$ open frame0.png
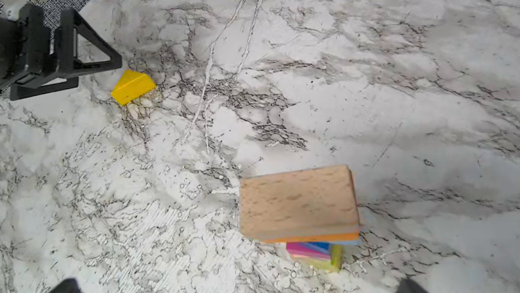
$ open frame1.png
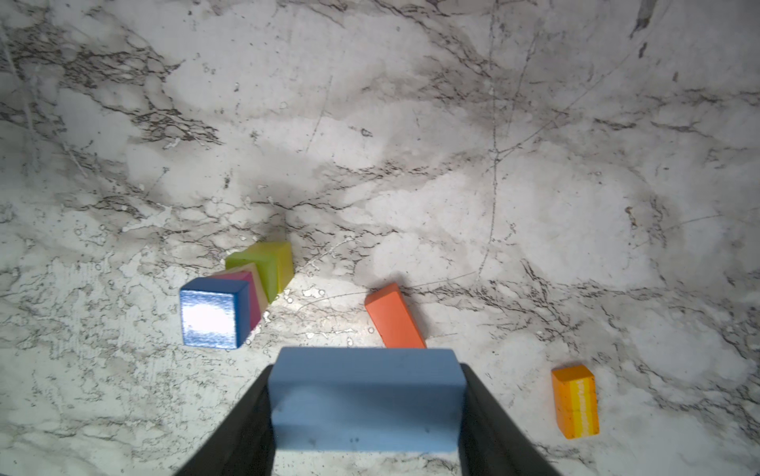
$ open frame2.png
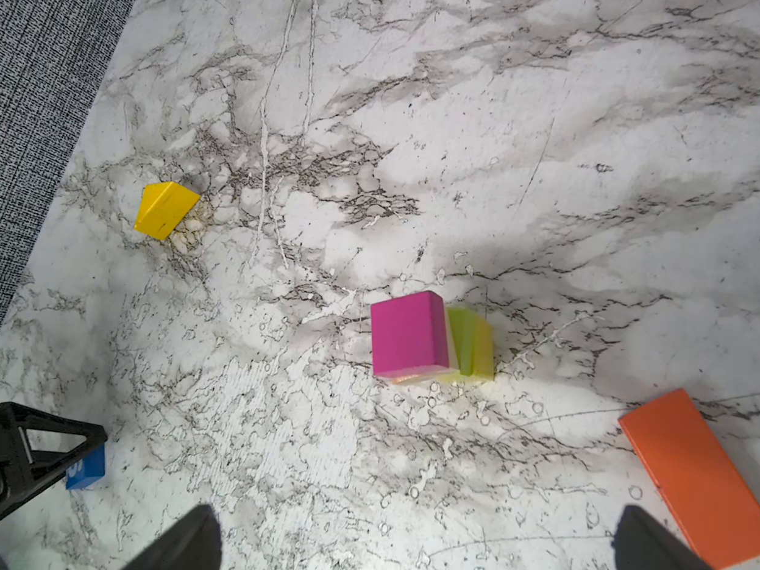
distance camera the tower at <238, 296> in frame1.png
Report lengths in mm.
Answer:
135
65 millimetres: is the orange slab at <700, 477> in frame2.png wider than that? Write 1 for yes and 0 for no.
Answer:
0
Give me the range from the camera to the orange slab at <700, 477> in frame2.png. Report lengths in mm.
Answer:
163
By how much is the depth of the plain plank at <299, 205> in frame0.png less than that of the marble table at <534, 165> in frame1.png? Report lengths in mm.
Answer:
37
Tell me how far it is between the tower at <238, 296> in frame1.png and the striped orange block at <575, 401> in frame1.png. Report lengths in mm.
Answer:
280
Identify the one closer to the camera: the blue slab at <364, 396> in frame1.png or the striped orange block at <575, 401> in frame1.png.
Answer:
blue slab
